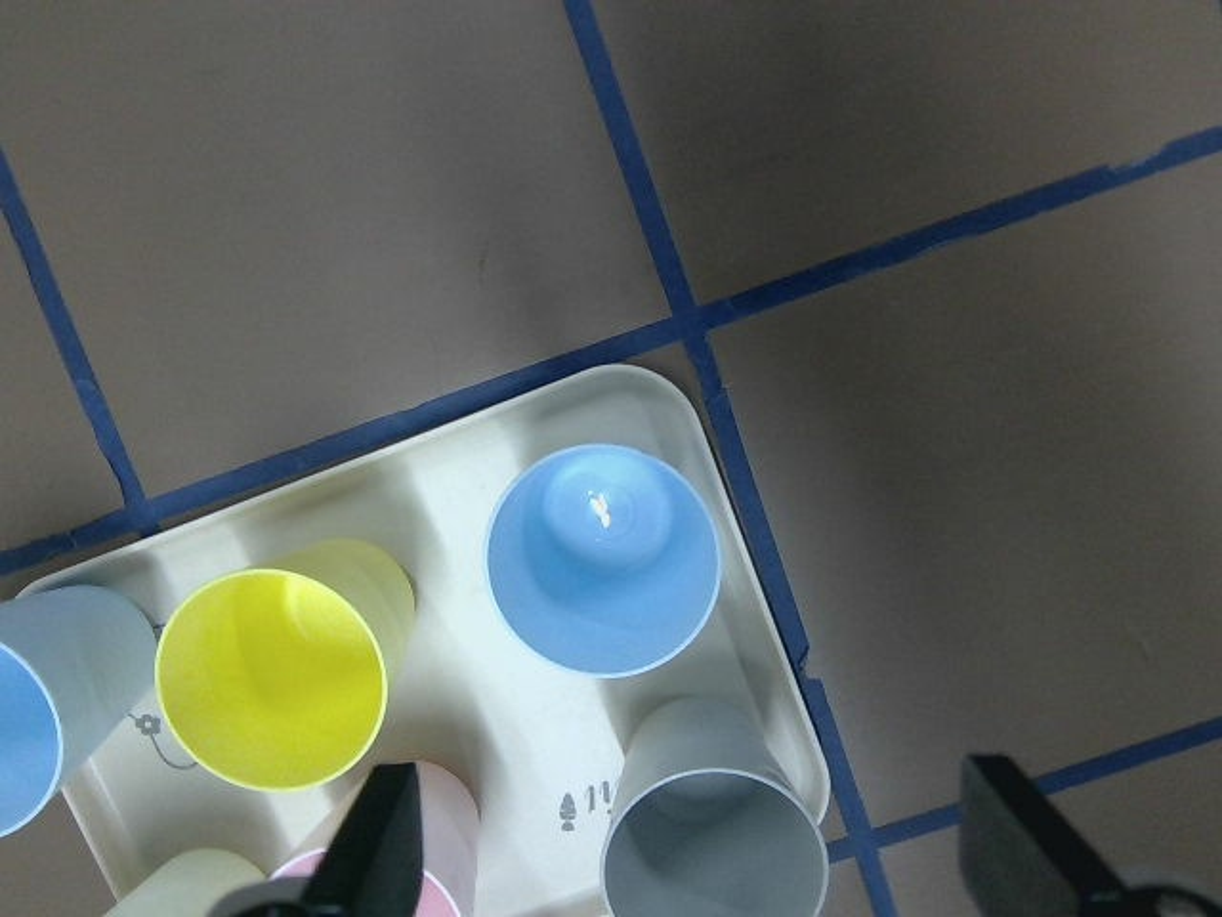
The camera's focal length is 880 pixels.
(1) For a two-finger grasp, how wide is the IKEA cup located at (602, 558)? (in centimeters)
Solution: I'd put it at 7.9 centimeters.
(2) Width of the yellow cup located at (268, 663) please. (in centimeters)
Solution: Around 8.5 centimeters across.
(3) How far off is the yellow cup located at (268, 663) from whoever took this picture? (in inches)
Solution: That's 12.8 inches.
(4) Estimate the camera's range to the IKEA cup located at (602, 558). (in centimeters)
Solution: The camera is 35.3 centimeters from the IKEA cup located at (602, 558).
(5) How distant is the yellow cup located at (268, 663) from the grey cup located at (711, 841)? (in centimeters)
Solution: 18.3 centimeters or so.
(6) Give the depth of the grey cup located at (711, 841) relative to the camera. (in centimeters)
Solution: About 34.7 centimeters from the camera.
